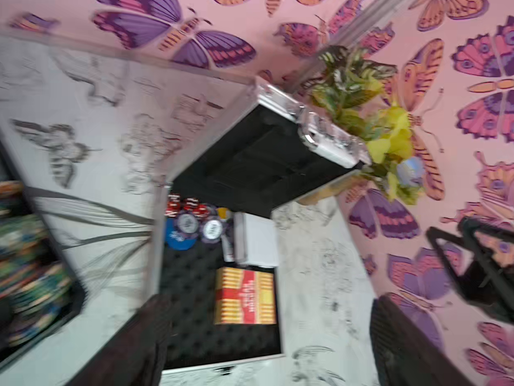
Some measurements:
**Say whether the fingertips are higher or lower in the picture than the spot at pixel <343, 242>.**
In the picture, the fingertips appear lower than the spot at pixel <343, 242>.

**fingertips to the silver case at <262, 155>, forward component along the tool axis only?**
It's 265 mm.

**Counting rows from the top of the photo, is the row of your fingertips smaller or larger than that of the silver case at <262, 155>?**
The row number is larger for the fingertips.

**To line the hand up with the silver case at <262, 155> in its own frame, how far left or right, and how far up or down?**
The gripper should go 15 mm to the left and 80 mm down.

